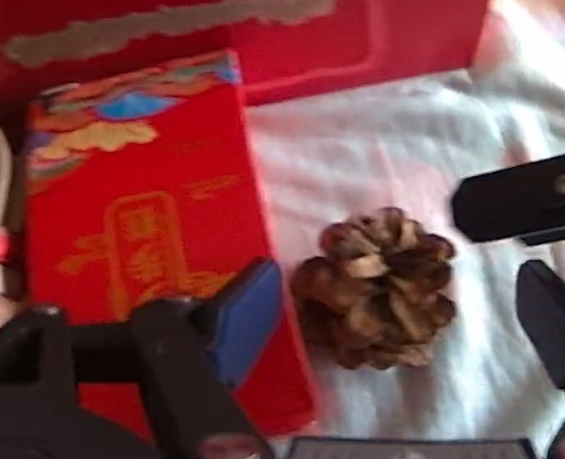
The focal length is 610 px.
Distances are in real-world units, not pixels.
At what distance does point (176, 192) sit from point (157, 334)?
0.099m

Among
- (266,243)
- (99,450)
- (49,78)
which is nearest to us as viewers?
(99,450)

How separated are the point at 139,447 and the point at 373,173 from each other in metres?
0.187

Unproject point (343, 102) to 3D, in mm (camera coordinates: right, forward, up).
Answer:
(25, 252, 53)

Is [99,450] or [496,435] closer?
[99,450]

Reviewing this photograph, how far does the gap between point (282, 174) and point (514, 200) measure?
117 mm

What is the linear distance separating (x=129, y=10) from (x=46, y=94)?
51mm

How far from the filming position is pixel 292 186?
0.239 meters

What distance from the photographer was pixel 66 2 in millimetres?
181

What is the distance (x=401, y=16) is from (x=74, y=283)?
151mm

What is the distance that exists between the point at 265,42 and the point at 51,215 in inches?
3.87

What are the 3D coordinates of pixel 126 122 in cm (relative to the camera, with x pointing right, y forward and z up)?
(-5.5, 20.5, 3.5)

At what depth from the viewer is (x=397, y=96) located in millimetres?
251

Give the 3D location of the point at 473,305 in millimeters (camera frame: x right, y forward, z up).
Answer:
(67, 213, -29)

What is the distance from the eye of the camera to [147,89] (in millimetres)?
211

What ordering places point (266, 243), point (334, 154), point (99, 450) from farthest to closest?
1. point (334, 154)
2. point (266, 243)
3. point (99, 450)

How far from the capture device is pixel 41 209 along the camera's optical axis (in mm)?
193

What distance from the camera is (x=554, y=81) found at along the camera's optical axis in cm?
25.0

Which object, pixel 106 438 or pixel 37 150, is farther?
pixel 37 150

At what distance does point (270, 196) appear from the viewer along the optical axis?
23.8cm

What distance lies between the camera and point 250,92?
9.60 inches

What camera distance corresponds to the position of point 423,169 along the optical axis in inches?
9.35
